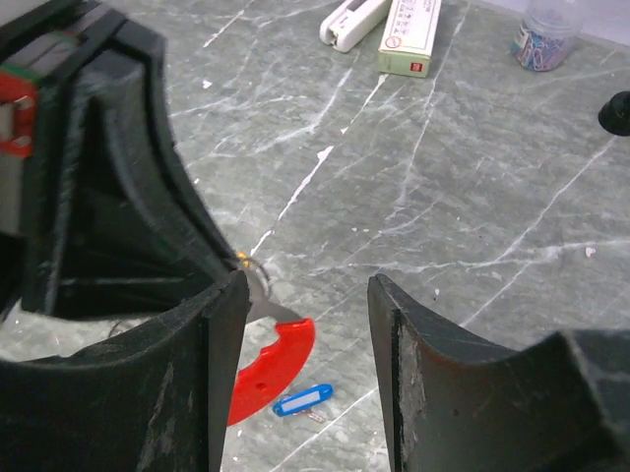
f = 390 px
Question: From the camera's point of view, which way should the gripper move to get away from the white stapler, right or left?
Answer: Left.

Question: Measuring the gap starting at the white stapler and ending at the gripper, which direction would the ruler point, from the camera's view, left or right?
Answer: Left.

